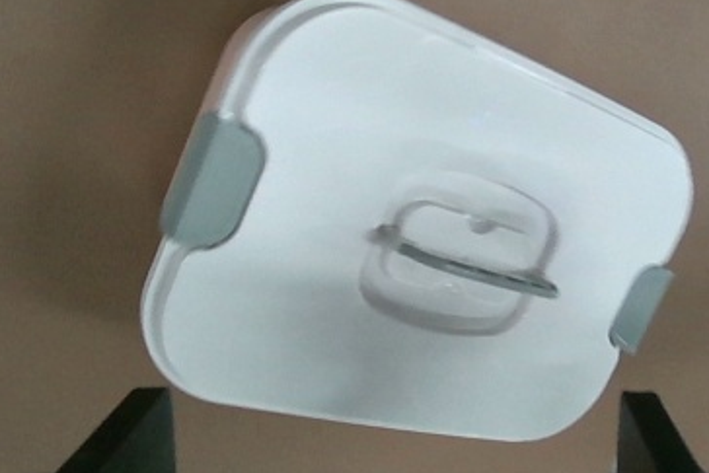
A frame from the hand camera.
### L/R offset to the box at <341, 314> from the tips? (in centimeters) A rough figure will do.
Left: 5 cm

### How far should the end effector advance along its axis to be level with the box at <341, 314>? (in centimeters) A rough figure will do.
Approx. 25 cm

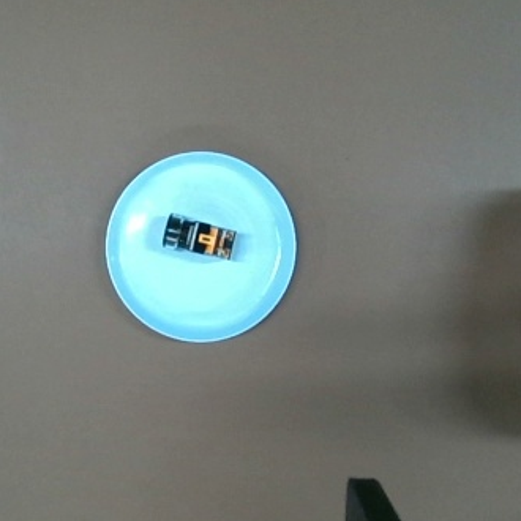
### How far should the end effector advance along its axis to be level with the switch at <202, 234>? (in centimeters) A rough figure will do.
Approx. 42 cm

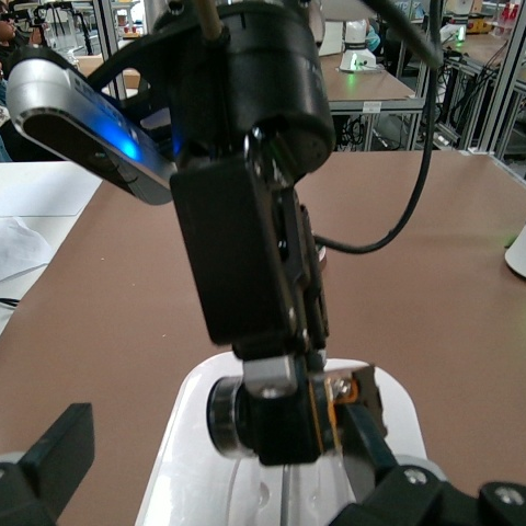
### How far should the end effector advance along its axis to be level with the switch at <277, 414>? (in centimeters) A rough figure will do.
Approx. 4 cm

